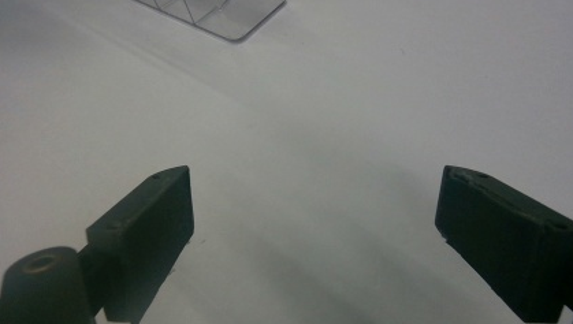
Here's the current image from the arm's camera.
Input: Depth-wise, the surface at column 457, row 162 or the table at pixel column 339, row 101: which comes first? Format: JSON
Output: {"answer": "surface at column 457, row 162"}
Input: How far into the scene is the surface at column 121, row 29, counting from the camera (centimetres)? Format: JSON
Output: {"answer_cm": 23.0}
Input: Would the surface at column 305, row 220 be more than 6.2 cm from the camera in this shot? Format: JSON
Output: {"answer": true}
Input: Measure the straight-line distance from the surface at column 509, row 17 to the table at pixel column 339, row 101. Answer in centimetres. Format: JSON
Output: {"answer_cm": 12.9}
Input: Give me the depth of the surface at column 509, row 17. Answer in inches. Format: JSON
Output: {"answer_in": 7.5}
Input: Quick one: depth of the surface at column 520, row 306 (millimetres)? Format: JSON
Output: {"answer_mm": 66}
